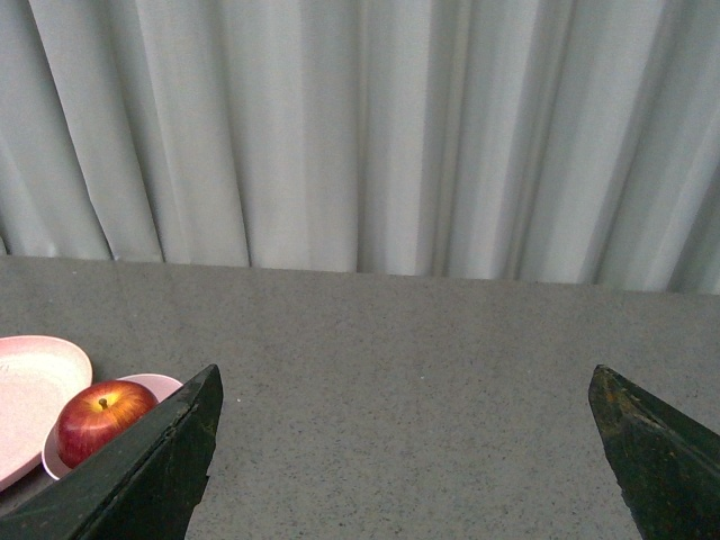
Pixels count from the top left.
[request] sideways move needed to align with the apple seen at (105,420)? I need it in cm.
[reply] left by 21.3
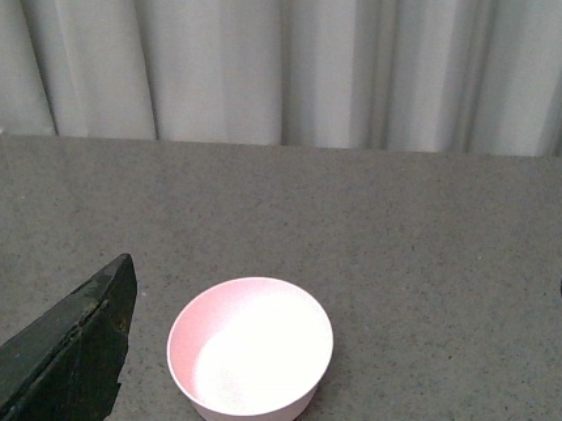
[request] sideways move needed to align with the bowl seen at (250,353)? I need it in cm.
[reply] left by 4.6
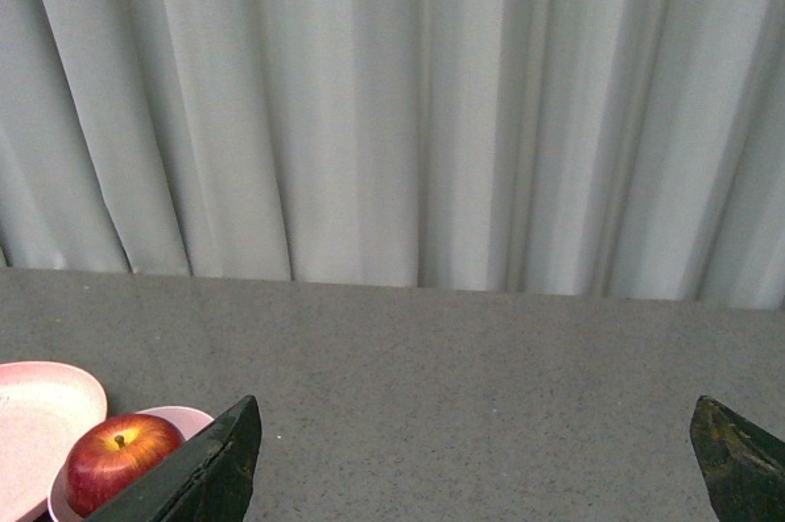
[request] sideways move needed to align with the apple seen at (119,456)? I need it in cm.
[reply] left by 21.6
